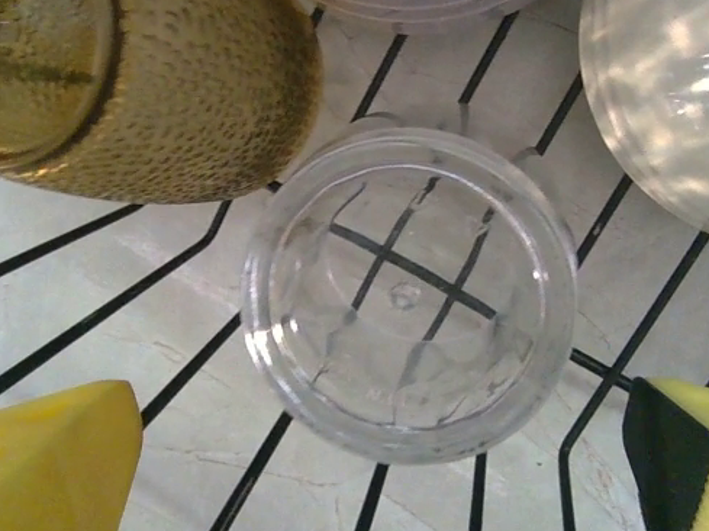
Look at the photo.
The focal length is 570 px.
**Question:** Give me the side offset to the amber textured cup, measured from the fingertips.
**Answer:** About 4.6 centimeters left, I think.

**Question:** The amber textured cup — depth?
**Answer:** Maybe 9.6 centimeters.

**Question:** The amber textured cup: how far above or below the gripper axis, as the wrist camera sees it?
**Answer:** Target offset 5.1 centimeters up.

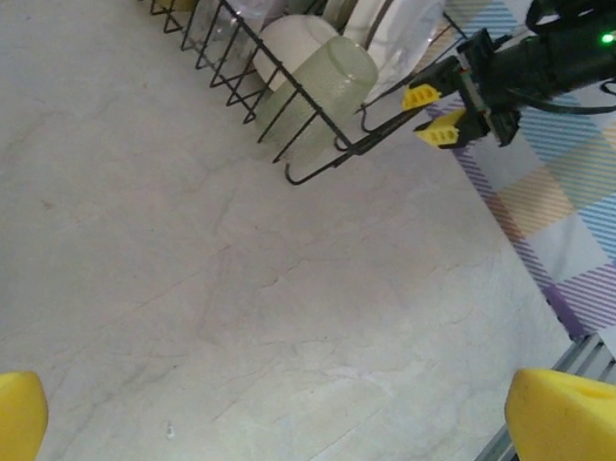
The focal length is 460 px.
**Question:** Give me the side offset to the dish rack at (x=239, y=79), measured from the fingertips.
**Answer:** About 3.2 centimeters left, I think.

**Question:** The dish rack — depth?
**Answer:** Maybe 48.0 centimeters.

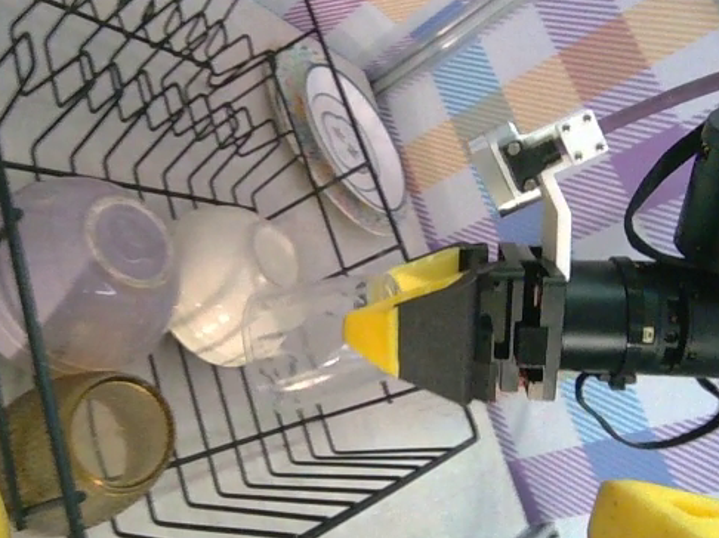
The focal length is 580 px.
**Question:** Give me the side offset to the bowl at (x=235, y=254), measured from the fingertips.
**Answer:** About 3.5 centimeters left, I think.

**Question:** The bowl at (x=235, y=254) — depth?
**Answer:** Maybe 35.9 centimeters.

